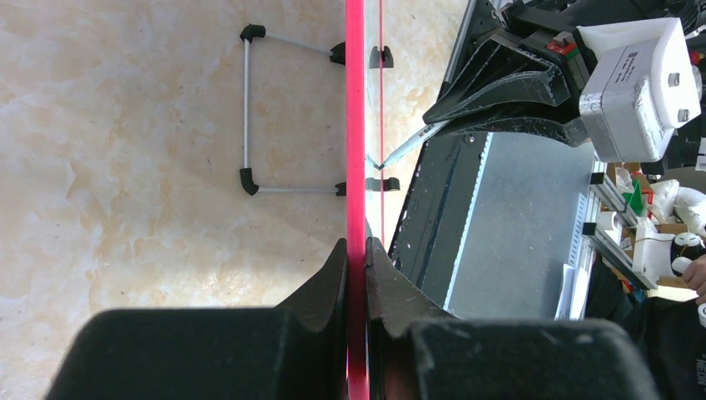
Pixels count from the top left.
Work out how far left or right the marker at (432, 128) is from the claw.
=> Right by 6.1 cm
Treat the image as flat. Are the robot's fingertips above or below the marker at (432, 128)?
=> Below
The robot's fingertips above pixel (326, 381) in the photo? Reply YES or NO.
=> YES
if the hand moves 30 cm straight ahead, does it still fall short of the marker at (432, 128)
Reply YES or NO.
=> NO
